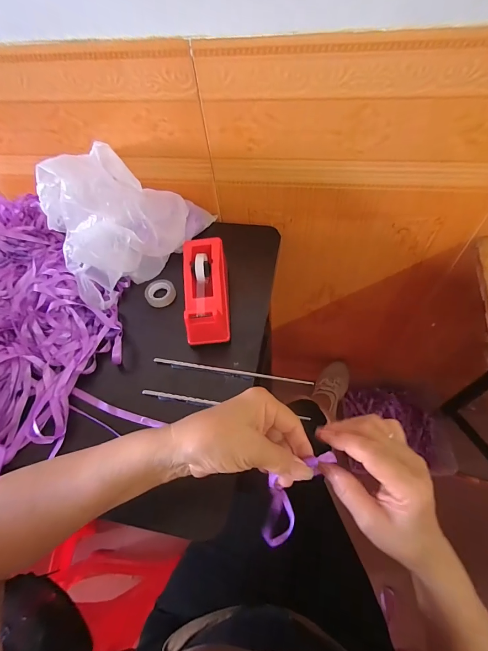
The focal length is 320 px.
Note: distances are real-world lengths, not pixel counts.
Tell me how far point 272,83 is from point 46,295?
0.424 m

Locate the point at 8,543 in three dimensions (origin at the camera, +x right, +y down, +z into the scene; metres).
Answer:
(-0.180, 0.167, 0.237)

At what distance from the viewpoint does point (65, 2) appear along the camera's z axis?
741 mm

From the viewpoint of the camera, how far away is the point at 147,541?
104.2 cm

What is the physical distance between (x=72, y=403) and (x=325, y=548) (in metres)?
0.410

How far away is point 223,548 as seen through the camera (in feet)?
1.530

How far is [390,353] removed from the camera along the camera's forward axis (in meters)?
0.952

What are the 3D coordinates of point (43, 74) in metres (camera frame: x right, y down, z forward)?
(-0.282, -0.352, 0.473)

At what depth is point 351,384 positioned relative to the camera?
1074 millimetres

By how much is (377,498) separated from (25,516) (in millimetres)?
281

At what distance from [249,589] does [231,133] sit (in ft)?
2.183

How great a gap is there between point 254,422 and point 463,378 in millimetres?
918

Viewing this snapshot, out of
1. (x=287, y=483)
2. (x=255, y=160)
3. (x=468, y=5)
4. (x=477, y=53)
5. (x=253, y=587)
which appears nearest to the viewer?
(x=287, y=483)

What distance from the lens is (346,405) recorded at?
1.042 metres

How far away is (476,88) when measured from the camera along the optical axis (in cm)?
39.9

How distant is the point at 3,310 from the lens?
0.483 m

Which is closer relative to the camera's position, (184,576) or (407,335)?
(184,576)

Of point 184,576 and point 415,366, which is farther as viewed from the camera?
point 415,366

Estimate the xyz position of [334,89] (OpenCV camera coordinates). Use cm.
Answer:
(11.7, -30.1, 42.2)

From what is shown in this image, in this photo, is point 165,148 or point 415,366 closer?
point 165,148

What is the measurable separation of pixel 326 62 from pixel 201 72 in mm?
160

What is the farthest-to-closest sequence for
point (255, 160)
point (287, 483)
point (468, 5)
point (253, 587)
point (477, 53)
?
point (468, 5) > point (255, 160) > point (253, 587) > point (477, 53) > point (287, 483)

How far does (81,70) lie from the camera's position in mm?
458
